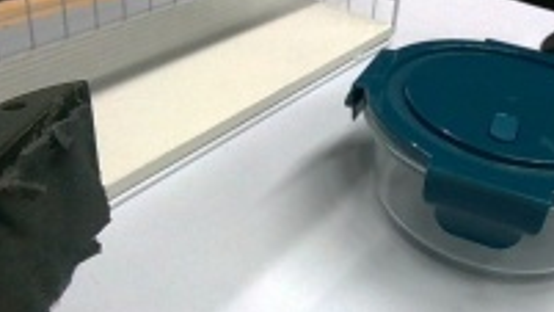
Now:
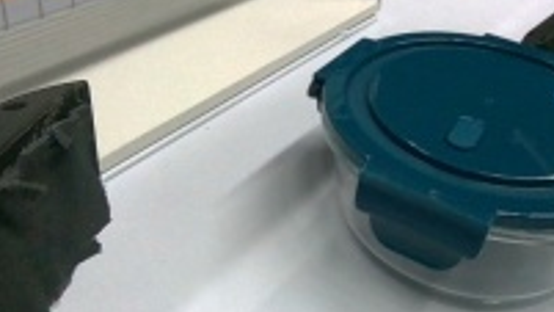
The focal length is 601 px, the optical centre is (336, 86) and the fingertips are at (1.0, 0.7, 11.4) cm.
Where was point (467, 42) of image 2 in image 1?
[490, 49]
